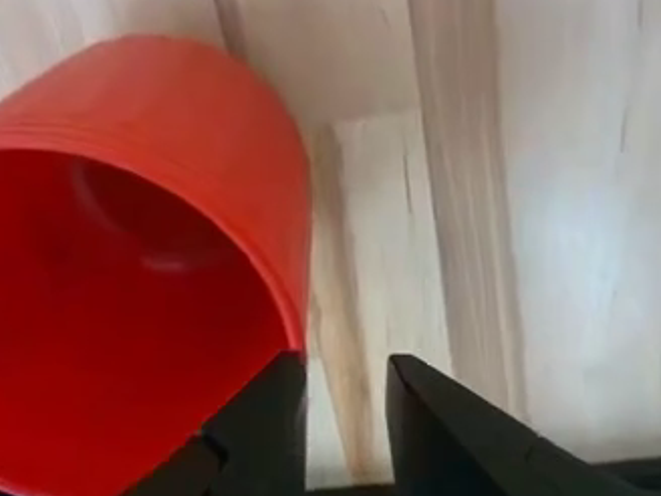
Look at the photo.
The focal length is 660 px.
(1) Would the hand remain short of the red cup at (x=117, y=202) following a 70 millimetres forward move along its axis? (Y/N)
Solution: Y
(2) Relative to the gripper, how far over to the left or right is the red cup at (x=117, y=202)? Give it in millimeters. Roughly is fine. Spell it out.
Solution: sixty-two millimetres to the left
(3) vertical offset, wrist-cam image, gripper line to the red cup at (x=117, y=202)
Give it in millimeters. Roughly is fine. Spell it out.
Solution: six millimetres up
